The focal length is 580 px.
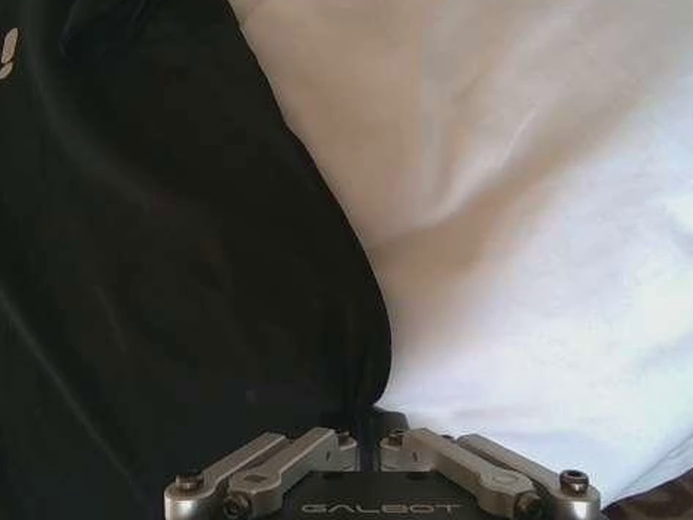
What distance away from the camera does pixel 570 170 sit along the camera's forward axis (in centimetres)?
20.3

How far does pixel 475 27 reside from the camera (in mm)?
222

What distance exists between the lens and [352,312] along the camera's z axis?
0.696 ft

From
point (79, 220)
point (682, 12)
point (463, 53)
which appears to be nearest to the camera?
point (682, 12)

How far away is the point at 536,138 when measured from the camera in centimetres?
20.9

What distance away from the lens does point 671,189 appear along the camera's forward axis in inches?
7.64

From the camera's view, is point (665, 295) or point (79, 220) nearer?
point (665, 295)

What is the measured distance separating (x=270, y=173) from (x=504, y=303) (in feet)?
0.358

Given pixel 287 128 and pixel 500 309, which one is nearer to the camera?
pixel 500 309

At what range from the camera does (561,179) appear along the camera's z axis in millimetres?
204

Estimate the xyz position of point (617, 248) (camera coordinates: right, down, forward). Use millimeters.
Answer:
(93, -4, 198)

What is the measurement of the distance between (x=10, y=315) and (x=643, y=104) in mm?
291

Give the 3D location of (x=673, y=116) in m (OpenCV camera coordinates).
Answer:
(0.108, -0.048, 0.194)

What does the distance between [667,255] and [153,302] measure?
0.659ft

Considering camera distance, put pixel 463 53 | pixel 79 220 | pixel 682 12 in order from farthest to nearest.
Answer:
pixel 79 220, pixel 463 53, pixel 682 12

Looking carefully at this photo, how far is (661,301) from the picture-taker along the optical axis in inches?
7.75

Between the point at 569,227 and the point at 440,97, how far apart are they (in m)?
0.070

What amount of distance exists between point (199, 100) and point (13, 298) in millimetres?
137

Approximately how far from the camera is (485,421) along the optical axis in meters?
0.212

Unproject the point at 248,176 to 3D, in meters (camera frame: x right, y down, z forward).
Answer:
(-0.042, -0.035, 0.246)

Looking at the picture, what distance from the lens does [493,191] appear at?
213mm

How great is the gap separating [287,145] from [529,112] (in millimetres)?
96

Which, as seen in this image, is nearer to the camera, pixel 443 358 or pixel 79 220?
pixel 443 358
